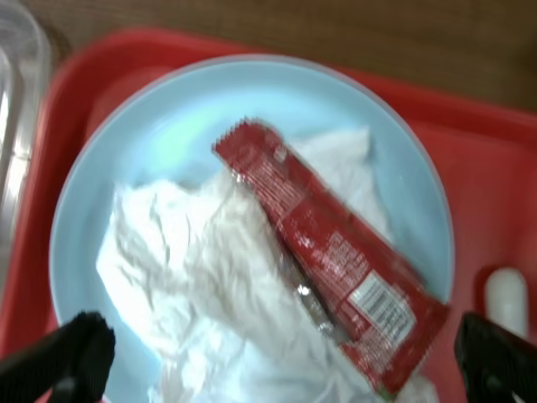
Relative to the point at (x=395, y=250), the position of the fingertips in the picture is lower.
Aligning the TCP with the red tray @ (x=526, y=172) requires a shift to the right.
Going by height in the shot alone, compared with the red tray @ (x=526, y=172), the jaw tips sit lower.
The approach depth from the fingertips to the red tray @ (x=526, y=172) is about 12 cm.
